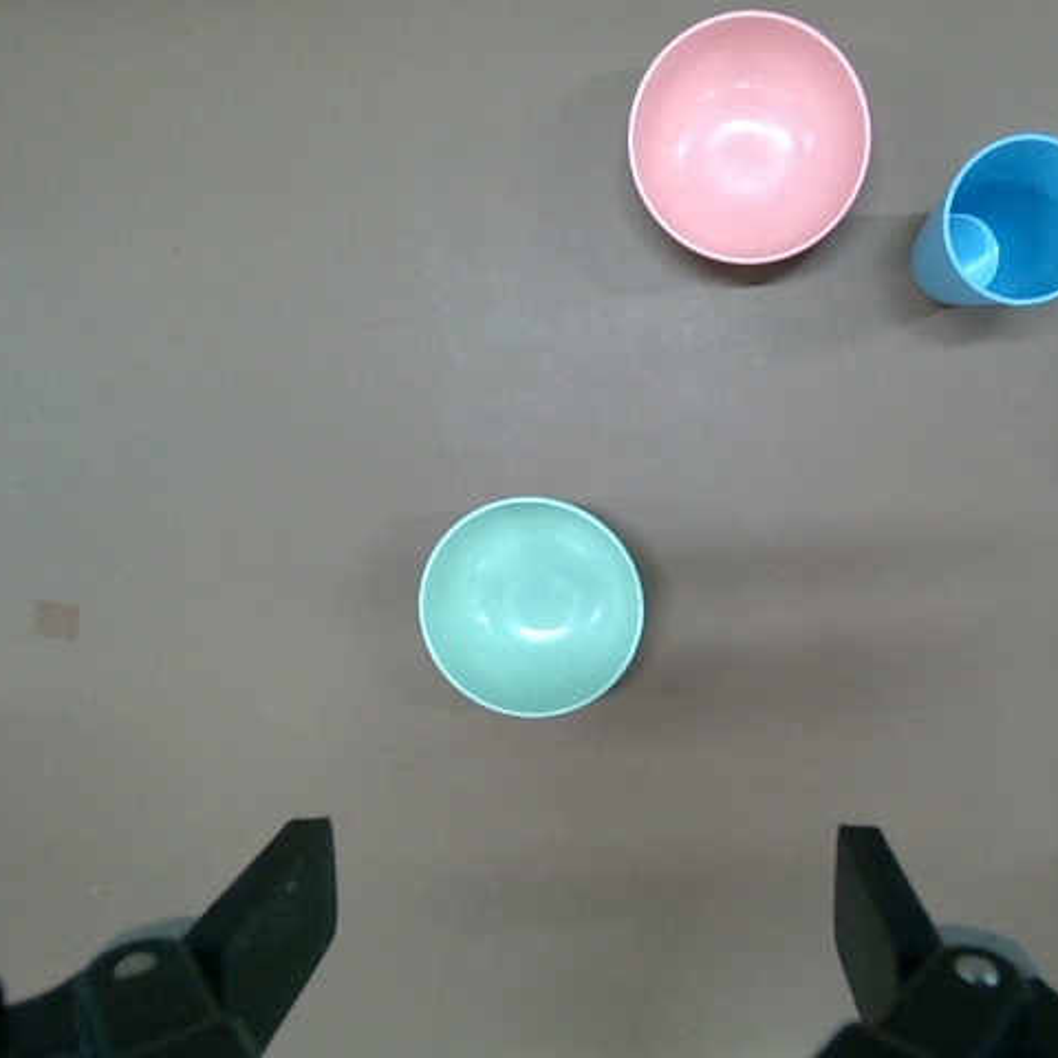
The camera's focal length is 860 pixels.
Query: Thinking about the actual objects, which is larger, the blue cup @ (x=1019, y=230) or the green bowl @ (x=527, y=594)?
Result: the green bowl
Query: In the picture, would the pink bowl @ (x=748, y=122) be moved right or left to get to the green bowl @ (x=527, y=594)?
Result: left
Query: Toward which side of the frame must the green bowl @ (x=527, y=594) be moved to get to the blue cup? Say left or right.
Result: right
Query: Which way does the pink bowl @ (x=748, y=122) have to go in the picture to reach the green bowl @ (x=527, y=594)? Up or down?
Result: down
